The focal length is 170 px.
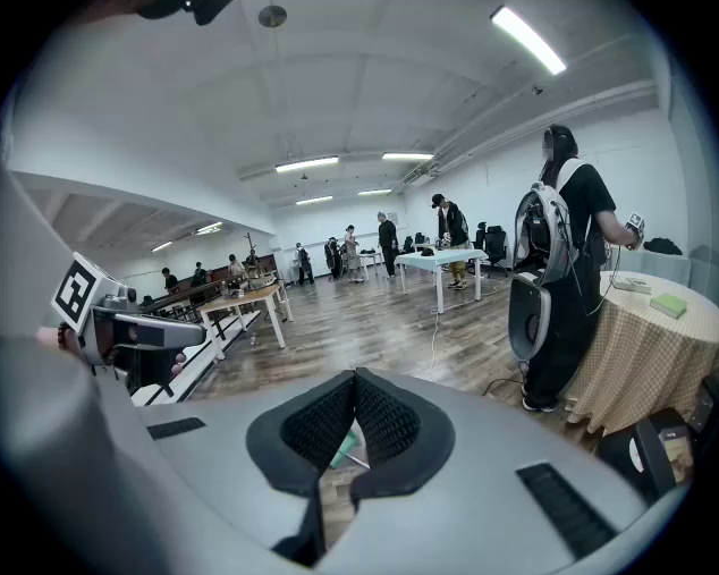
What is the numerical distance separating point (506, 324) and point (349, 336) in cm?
190.1

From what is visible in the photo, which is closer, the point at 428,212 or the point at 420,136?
the point at 420,136

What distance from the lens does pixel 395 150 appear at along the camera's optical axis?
411.4 cm

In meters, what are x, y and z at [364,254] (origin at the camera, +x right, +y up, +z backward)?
(0.155, 1.002, -5.141)

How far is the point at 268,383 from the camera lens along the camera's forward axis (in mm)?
1402

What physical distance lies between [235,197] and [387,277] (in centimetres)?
468.1

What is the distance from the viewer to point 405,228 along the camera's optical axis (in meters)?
7.32

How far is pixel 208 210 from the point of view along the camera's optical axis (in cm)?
218.7

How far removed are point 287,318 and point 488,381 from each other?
10.305 ft

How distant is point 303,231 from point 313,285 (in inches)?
93.30

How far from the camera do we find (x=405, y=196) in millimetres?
7036

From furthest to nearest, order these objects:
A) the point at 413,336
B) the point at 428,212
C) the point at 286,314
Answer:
the point at 428,212 → the point at 286,314 → the point at 413,336

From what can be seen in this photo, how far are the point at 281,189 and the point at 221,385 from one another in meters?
6.02

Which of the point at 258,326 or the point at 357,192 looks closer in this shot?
the point at 258,326

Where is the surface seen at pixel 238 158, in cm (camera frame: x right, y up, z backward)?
(-281.2, 302.8, -289.7)

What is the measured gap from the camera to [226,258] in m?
5.50

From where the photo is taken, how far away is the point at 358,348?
1835 millimetres

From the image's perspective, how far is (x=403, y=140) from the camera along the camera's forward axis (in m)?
3.63

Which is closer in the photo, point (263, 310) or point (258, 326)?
point (258, 326)

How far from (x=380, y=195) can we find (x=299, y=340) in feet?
22.70

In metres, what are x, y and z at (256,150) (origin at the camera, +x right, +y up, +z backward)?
(-2.319, 3.125, -2.888)

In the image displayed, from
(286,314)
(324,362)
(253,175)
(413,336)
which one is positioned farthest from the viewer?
(253,175)

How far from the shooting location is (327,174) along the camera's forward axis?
16.101ft
